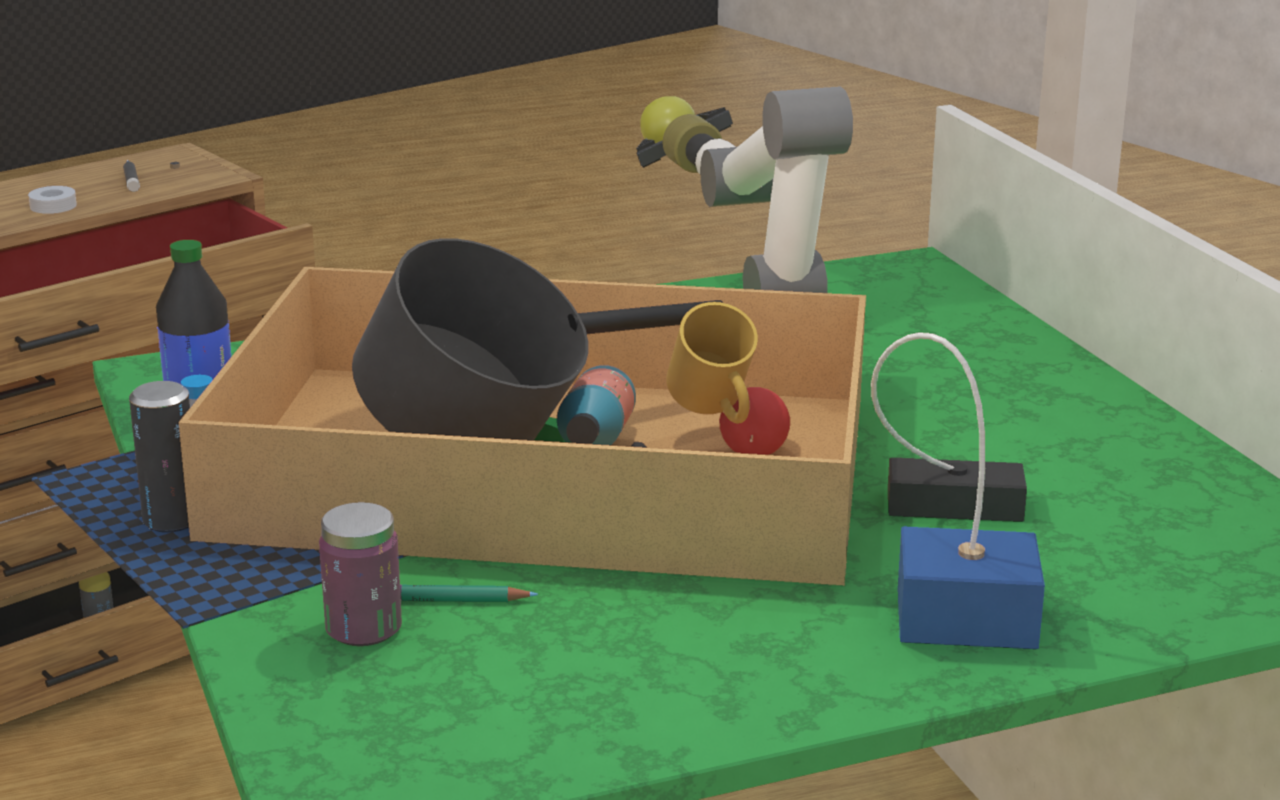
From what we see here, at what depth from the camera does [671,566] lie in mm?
1821

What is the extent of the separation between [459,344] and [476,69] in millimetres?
4060

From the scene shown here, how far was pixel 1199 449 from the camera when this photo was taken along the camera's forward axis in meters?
2.07

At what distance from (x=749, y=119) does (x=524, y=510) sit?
388.9 cm

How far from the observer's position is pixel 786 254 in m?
2.17

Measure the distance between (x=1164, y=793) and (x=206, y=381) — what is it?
3.772 feet

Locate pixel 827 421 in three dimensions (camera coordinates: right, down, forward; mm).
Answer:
(194, 22, 2112)

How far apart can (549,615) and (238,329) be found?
4.499 ft

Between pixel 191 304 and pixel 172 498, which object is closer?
pixel 172 498

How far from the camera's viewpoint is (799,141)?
2.07 metres

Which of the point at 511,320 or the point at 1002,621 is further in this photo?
the point at 511,320

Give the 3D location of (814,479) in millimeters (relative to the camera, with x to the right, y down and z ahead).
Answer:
(151, 69, 1767)

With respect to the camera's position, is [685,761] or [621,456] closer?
[685,761]

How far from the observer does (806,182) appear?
83.23 inches

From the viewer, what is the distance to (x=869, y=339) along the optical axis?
7.637 ft

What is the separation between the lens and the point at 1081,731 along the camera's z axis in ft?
8.00

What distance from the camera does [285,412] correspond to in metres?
2.13
